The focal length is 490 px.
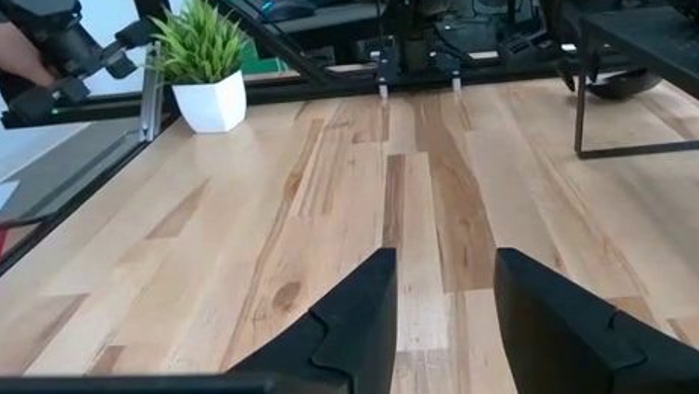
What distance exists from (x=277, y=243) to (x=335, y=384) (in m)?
0.373

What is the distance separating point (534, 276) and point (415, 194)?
372mm

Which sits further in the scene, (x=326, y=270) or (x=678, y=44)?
(x=326, y=270)

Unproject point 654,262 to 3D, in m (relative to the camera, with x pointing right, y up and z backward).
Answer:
(0.213, -0.046, -0.323)

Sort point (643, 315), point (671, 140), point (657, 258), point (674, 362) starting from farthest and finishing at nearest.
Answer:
point (671, 140)
point (657, 258)
point (643, 315)
point (674, 362)

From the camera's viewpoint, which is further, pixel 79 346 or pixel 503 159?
pixel 503 159

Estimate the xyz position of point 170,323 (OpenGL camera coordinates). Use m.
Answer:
(-0.121, -0.086, -0.355)

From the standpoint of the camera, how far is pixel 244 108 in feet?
2.275

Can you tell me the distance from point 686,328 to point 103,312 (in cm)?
38.6

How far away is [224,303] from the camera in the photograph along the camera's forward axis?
1.194 ft

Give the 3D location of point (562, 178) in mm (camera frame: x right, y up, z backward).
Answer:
(198, 17, -441)

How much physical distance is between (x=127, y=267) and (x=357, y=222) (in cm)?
18.9

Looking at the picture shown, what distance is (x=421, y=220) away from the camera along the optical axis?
417 millimetres

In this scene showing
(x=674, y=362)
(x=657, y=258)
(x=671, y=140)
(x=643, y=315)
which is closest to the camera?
(x=674, y=362)

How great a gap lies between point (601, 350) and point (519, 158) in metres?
0.456

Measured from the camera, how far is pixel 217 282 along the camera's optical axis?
38.7 centimetres

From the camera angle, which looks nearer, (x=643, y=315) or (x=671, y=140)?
(x=643, y=315)

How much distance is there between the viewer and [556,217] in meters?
0.389

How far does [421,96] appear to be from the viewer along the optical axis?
27.44 inches

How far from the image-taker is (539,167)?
18.29 inches

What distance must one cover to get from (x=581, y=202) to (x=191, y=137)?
493mm

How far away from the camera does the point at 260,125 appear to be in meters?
0.676

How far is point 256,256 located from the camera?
410 millimetres
